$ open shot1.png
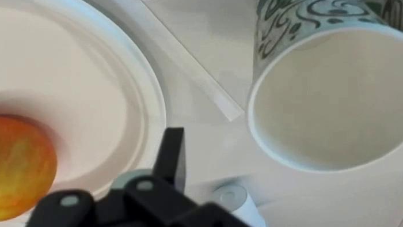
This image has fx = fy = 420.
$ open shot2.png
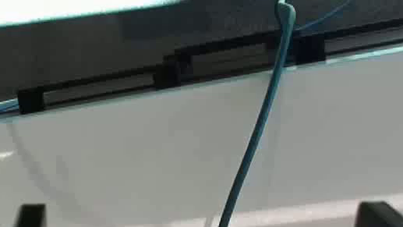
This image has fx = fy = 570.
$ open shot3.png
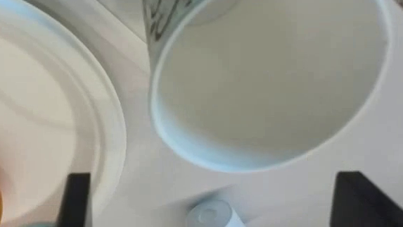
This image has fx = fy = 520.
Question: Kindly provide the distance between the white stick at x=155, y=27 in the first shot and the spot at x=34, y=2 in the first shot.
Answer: 7.7 cm

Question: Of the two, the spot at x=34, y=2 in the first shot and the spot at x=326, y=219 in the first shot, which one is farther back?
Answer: The spot at x=326, y=219 in the first shot

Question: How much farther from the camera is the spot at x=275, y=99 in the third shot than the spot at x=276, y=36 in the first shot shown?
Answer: 2.9 cm

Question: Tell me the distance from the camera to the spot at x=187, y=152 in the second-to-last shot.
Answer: 62.9 cm

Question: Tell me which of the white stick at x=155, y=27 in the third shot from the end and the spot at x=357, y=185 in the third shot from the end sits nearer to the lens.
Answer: The white stick at x=155, y=27 in the third shot from the end

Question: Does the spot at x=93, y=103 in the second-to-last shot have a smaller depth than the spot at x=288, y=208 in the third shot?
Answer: Nope

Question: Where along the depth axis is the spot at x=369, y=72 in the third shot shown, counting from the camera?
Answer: 19.6 cm

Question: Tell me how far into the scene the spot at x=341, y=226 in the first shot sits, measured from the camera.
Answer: 44.4 cm

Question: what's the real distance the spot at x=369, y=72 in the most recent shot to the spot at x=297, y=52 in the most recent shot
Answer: 3.5 cm

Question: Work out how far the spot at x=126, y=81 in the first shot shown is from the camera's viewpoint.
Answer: 30.8 cm

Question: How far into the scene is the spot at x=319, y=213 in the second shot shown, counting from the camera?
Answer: 63.4 cm

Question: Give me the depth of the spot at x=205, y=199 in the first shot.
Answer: 40.2 cm

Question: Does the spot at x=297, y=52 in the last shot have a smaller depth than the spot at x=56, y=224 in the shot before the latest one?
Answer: Yep

